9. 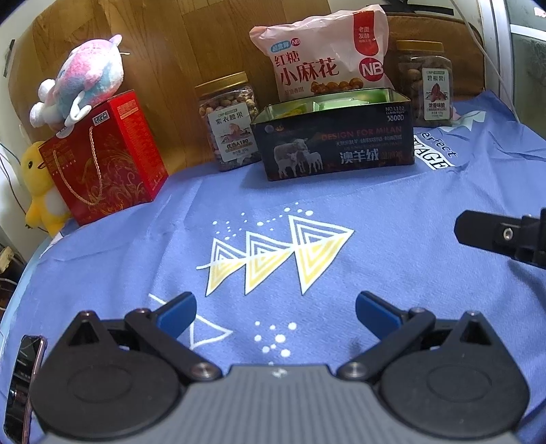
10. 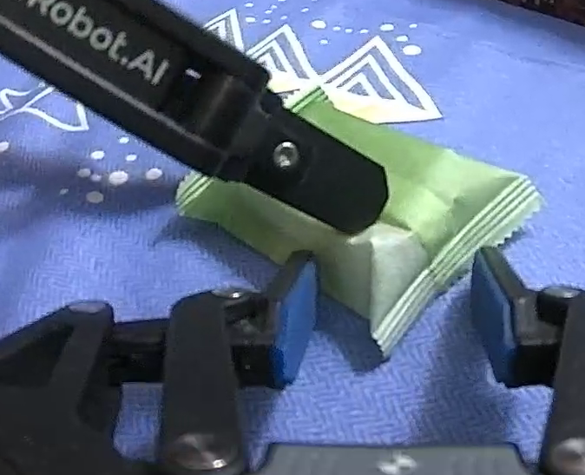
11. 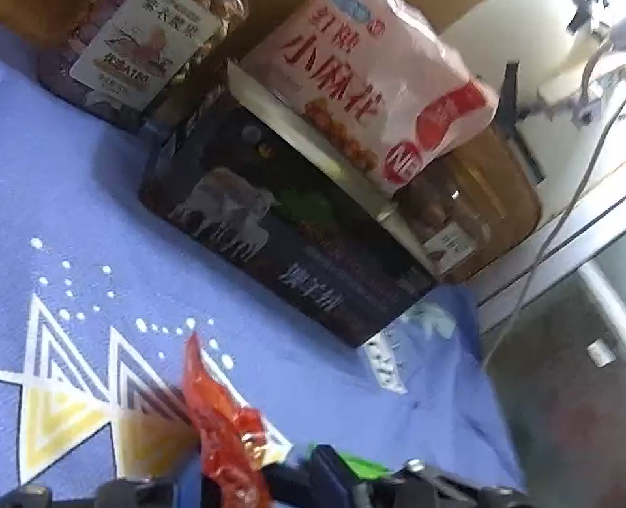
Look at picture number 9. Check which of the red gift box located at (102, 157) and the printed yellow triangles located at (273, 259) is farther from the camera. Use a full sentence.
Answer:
Of the pair the red gift box located at (102, 157) and the printed yellow triangles located at (273, 259), the one farther out is the red gift box.
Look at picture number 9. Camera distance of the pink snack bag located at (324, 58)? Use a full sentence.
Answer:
The pink snack bag located at (324, 58) sits 0.326 metres from the camera.
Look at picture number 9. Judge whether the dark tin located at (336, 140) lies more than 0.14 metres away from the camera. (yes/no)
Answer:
Yes.
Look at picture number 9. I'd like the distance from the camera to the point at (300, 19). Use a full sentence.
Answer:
The distance from the camera to the point at (300, 19) is 0.333 metres.
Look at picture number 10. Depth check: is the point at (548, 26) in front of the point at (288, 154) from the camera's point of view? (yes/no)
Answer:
No.
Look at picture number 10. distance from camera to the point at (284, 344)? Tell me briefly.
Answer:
The point at (284, 344) is at a depth of 0.098 metres.
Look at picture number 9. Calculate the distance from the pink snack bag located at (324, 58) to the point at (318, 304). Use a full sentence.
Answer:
The pink snack bag located at (324, 58) and the point at (318, 304) are 0.361 metres apart.
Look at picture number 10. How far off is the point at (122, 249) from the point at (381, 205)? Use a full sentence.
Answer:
As the crow flies, the point at (381, 205) to the point at (122, 249) is 0.080 metres.
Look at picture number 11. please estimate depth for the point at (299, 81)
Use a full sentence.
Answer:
Looking through the camera, the point at (299, 81) is about 0.376 metres away.
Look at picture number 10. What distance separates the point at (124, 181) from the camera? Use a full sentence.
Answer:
The camera is separated from the point at (124, 181) by 0.212 metres.
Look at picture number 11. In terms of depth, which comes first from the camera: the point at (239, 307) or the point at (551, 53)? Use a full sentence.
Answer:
Comparing the point at (239, 307) with the point at (551, 53), the nearer to the camera is the point at (239, 307).
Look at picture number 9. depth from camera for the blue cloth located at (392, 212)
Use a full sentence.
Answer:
The blue cloth located at (392, 212) has a depth from the camera of 0.227 metres.
